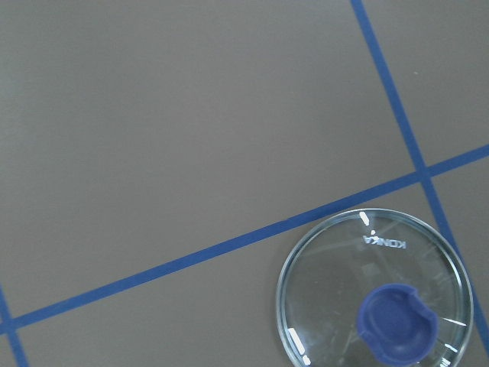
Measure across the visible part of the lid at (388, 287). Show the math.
Actual size ≈ 17.5 cm
Edge pixels: (277, 287), (470, 287)
Size in the image = 470 − 277 = 193 px
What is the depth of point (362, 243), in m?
0.324
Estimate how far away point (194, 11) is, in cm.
32.8
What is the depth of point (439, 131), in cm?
32.6
